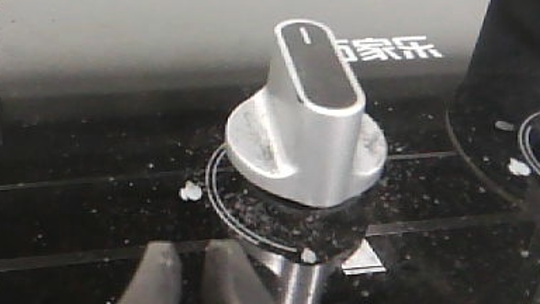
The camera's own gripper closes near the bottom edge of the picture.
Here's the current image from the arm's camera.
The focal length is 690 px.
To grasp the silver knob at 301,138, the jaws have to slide right.
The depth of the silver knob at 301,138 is 17 centimeters.
